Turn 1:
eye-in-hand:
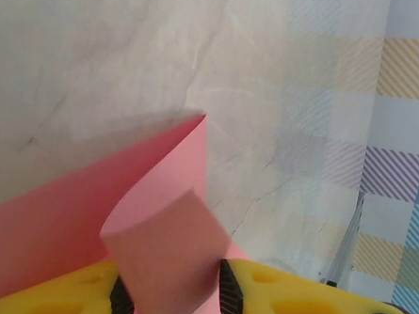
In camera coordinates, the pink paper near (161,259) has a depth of 3.6 inches.
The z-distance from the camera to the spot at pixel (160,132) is 4.3 inches.
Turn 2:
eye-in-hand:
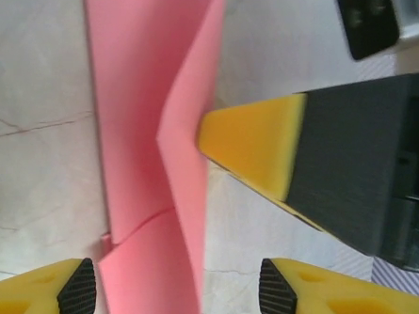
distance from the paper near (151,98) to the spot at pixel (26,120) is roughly 2.0 inches
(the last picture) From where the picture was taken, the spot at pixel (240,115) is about 5.1 inches away.
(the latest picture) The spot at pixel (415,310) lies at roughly 2.7 inches from the camera.
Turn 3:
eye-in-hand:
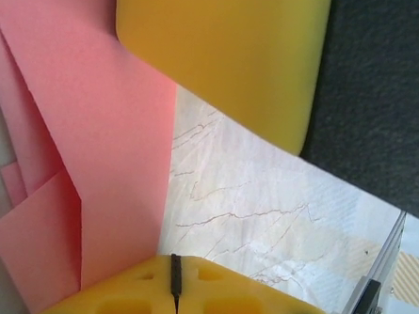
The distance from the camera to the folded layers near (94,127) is 2.6 inches.
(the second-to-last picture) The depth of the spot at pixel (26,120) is 4.0 inches.
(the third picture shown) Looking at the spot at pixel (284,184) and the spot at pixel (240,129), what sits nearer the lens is the spot at pixel (240,129).
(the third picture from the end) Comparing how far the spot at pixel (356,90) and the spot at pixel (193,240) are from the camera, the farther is the spot at pixel (356,90).
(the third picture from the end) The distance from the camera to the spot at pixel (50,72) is 2.8 inches.
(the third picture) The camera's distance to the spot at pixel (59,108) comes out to 2.3 inches.
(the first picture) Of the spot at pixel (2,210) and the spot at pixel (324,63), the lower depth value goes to the spot at pixel (2,210).
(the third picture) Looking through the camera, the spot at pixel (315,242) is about 8.4 inches away.
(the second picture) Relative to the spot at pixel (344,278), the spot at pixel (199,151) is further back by 2.5 inches.
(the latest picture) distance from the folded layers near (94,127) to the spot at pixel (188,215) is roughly 1.7 inches
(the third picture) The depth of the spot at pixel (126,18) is 2.3 inches.
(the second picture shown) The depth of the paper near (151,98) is 5.6 inches.
